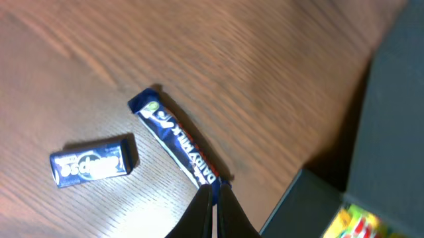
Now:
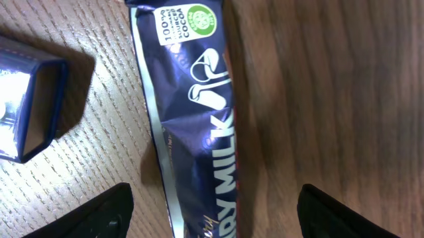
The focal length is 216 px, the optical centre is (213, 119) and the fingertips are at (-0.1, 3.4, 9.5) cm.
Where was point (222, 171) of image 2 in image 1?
[185, 143]
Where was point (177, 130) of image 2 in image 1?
[167, 140]
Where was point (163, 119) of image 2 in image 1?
[162, 139]
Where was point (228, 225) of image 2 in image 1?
[199, 161]
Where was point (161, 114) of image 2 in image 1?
[160, 139]
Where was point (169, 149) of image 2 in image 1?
[169, 148]
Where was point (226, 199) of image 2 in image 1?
[192, 152]
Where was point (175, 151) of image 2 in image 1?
[171, 148]
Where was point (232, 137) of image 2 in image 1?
[182, 132]
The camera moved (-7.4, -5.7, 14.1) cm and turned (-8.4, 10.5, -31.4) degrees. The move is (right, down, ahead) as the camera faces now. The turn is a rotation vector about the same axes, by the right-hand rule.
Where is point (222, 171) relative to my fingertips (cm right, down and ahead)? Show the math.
Match in image 1: (185, 143)
Lens distortion: small
Corrected for the turn = (185, 143) rotated by (8.4, -10.5, 31.4) degrees = (145, 83)
Shift in y = 83 - 171 = -88 px
Pixels from centre = 83 - 119 = -36 px
Depth = (focal length * move down - pixels from centre * move ahead) / shift = (216 * (-5.7) - (-36) * 14.1) / (-88) = (-1231.2 - (-507.6)) / (-88) = -723.6 / (-88) = 8.2 cm
Right of the camera = (x - centre x) * depth / focal length = (222 - 213) * 8.2 / 216 = 0.3 cm
Down from the camera = (y - centre y) * depth / focal length = (171 - 119) * 8.2 / 216 = 2.0 cm
Offset = (right, down, depth) - fingertips = (0.3, 2.0, 8.2) - (-0.1, 3.4, 9.5) = (0.4, -1.4, -1.3) cm
If I closed now, would that point be between the fingertips? no
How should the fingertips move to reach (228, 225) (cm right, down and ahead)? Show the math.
Match in image 1: (199, 161)
Lens distortion: small
Corrected for the turn = (199, 161) rotated by (8.4, -10.5, 31.4) degrees = (149, 107)
Shift in y = 107 - 225 = -118 px
Pixels from centre = 107 - 119 = -12 px
Depth = (focal length * move down - pixels from centre * move ahead) / shift = (216 * (-5.7) - (-12) * 14.1) / (-118) = (-1231.2 - (-169.2)) / (-118) = -1062 / (-118) = 9.0 cm
Right of the camera = (x - centre x) * depth / focal length = (228 - 213) * 9.0 / 216 = 0.6 cm
Down from the camera = (y - centre y) * depth / focal length = (225 - 119) * 9.0 / 216 = 4.4 cm
Offset = (right, down, depth) - fingertips = (0.6, 4.4, 9.0) - (-0.1, 3.4, 9.5) = (0.7, 1.0, -0.5) cm
If I closed now, would that point be between the fingertips? yes
